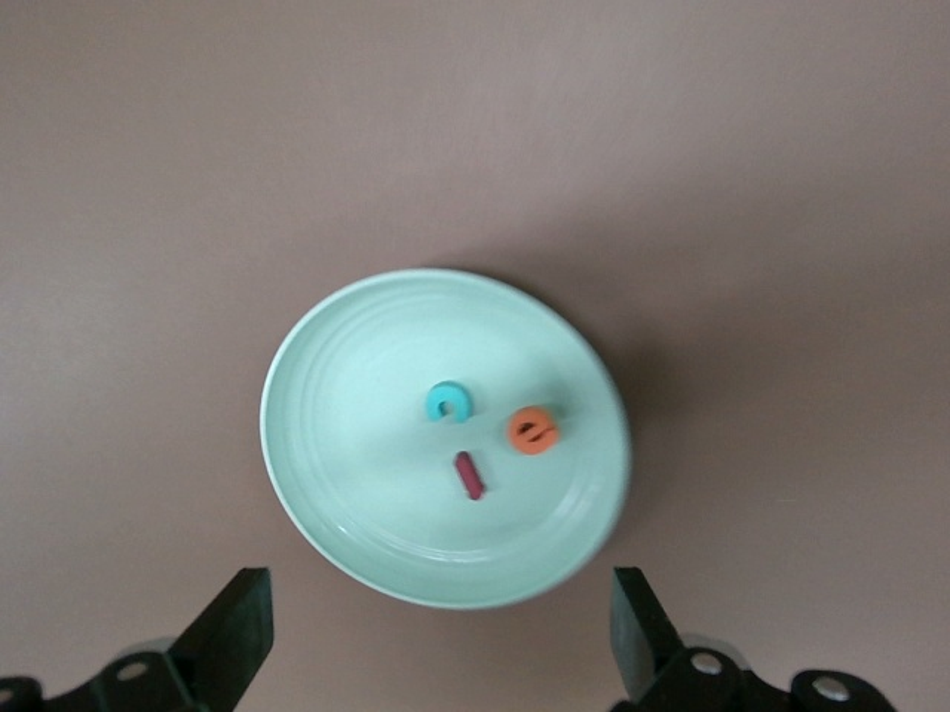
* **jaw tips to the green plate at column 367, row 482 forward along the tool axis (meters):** 0.166
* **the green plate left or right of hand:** left
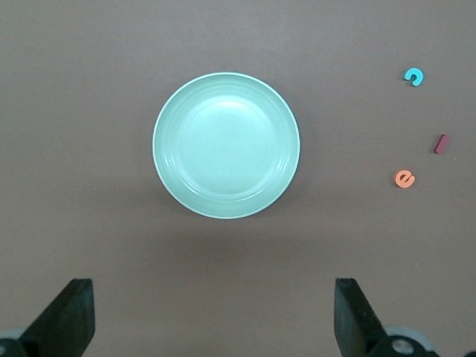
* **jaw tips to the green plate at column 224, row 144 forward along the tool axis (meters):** 0.401
